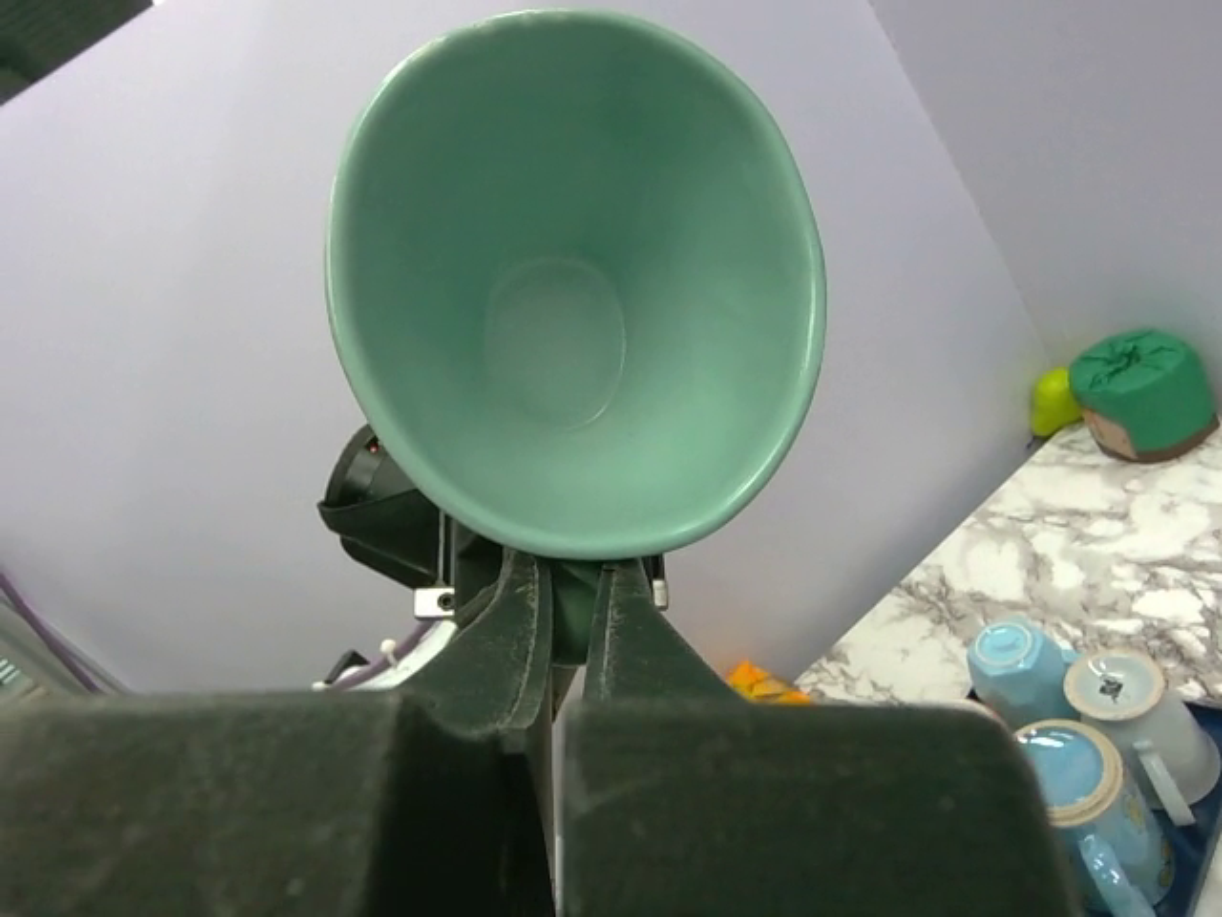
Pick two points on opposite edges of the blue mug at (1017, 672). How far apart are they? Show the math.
Real size ≈ 7.8 cm
Edges: (973, 681), (1072, 662)
Apparent size = √((1072 − 973)² + (681 − 662)²) = 101 px
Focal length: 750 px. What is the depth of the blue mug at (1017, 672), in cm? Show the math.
Depth = focal length × real size / apparent size = 750 × 7.8 / 101 = 57.9 cm
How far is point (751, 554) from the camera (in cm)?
88.5
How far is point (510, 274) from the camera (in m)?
0.162
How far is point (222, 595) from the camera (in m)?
0.704
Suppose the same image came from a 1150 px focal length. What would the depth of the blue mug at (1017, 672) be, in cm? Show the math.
Depth = focal length × real size / apparent size = 1150 × 7.8 / 101 = 88.8 cm
